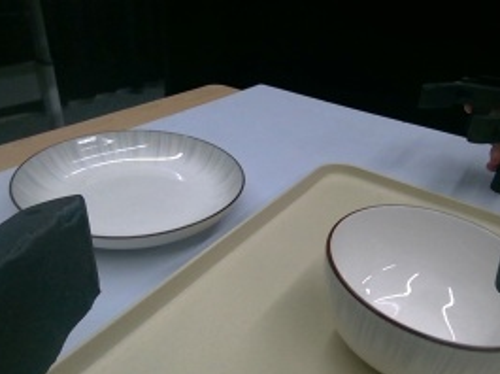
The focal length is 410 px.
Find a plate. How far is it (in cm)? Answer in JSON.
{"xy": [127, 186], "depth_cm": 37.2}
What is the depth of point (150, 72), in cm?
255.6
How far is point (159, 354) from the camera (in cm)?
22.5
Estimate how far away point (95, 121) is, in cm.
56.7
